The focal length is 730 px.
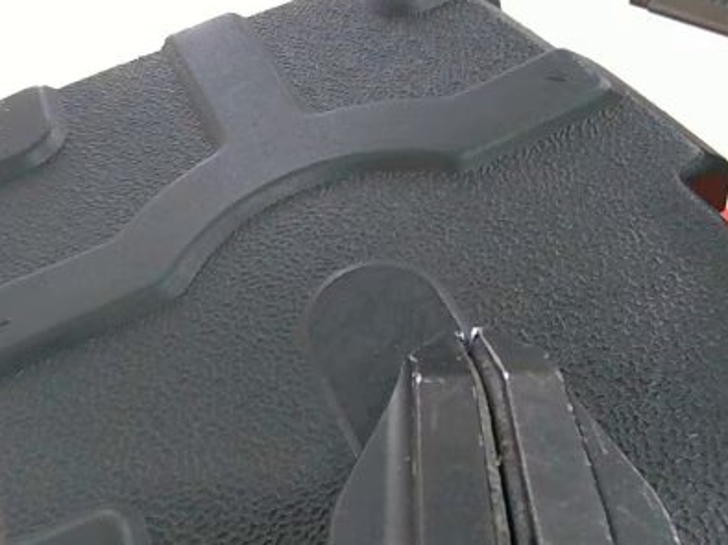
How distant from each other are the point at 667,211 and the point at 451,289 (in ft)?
0.120

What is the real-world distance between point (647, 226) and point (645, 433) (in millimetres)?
36

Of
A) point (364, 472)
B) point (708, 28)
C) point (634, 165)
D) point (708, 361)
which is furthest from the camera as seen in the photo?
point (708, 28)

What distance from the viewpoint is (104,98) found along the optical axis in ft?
0.507

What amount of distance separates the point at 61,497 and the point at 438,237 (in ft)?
0.223

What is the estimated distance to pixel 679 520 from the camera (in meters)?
0.084

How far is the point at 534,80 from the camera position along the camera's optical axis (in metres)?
0.134

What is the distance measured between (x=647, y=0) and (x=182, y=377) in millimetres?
124

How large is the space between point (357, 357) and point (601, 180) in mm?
50

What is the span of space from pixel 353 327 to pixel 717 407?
0.052 metres

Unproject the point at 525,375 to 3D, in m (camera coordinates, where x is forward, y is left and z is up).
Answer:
(0.083, -0.019, -0.012)

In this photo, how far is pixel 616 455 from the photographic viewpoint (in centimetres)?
7.0

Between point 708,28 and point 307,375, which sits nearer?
point 307,375

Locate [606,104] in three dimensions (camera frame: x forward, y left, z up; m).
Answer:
(0.129, -0.043, 0.030)

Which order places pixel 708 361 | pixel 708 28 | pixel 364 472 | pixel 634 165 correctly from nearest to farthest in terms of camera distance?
pixel 364 472 → pixel 708 361 → pixel 634 165 → pixel 708 28

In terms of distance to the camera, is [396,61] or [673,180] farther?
[396,61]

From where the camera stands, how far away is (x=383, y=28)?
0.150 meters

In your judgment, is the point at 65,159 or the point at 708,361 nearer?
the point at 708,361

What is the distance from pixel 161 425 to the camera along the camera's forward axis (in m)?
0.106

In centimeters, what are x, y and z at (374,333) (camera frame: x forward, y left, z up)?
(11.0, -0.2, -0.9)

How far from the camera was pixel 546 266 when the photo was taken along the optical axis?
0.369 ft

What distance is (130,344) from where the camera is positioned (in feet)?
0.380

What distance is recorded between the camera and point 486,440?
7.1 cm
